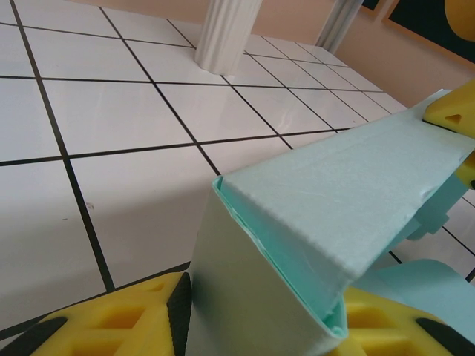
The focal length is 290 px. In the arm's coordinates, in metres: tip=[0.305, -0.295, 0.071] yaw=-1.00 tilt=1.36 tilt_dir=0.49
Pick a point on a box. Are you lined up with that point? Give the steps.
Box: pixel (326, 201)
Spot straight below the gripper: (240, 286)
Gap right in the picture ≈ 0.006 m
Gap up in the picture ≈ 0.000 m
Picture right, in the arm's axes = (cos(yaw), sin(yaw)) = (cos(-1.00), sin(-1.00)) = (0.540, -0.841)
Picture up, in the arm's axes = (-sin(yaw), cos(yaw)) = (0.841, 0.540)
Move = gap right × picture right + gap up × picture up = 0.006 × (0.540, -0.841) + 0.000 × (0.841, 0.540) = (0.003, -0.005) m
New position = tip + move = (0.305, -0.295) + (0.003, -0.005) = (0.308, -0.300) m
Distance to move = √(0.003² + (-0.005)²) = 0.006 m
Lined up (within 0.02 m)? 0.006 < 0.02, so yes
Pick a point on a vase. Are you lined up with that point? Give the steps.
Vase: pixel (226, 33)
Spot straight below the gripper: (240, 286)
Gap right in the picture ≈ -0.013 m
Gap up in the picture ≈ 0.314 m
Picture right, in the arm's axes = (cos(yaw), sin(yaw)) = (cos(-1.00), sin(-1.00)) = (0.540, -0.841)
Picture up, in the arm's axes = (-sin(yaw), cos(yaw)) = (0.841, 0.540)
Move = gap right × picture right + gap up × picture up = -0.013 × (0.540, -0.841) + 0.314 × (0.841, 0.540) = (0.257, 0.180) m
New position = tip + move = (0.305, -0.295) + (0.257, 0.180) = (0.562, -0.115) m
Distance to move = √(0.257² + 0.180²) = 0.314 m
Lined up (within 0.02 m)? 0.314 ≥ 0.02, so no
